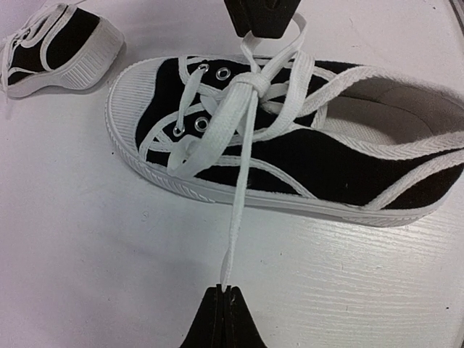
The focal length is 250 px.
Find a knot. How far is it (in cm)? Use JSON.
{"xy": [259, 83], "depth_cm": 10.1}
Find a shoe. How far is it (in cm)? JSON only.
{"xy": [67, 46], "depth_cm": 16.9}
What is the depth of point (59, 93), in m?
0.24
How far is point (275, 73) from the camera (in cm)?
10.9
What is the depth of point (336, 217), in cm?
15.1
